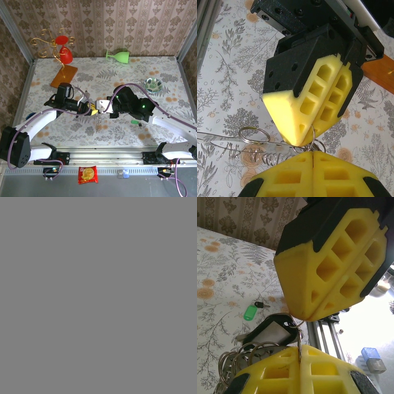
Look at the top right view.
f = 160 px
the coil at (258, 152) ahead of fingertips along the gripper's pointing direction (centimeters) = 15.0
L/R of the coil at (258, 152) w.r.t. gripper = left
